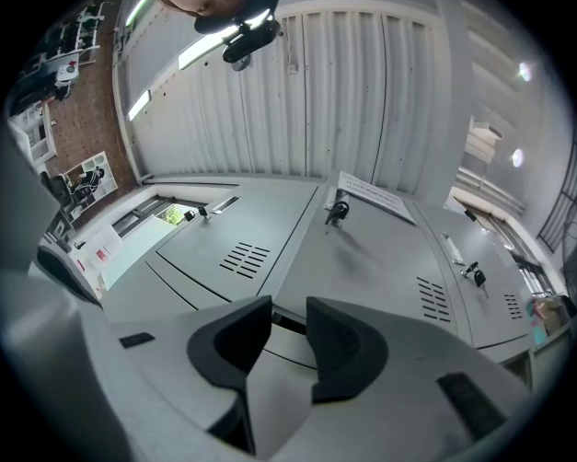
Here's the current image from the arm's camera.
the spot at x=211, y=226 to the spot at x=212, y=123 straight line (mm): 2054
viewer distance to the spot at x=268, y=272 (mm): 201
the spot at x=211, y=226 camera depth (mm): 310
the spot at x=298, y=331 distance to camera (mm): 136
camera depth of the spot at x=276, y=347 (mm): 122
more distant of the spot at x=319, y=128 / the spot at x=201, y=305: spot at x=319, y=128
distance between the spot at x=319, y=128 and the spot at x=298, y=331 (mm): 1567
